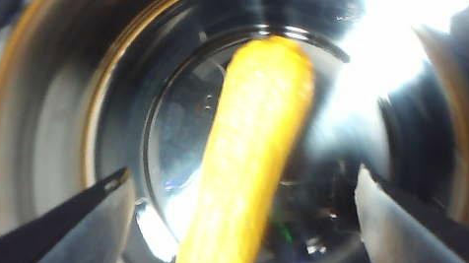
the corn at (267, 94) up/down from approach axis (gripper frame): up 0.4 centimeters
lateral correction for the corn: right 1.0 centimeters
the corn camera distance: 18.8 centimeters
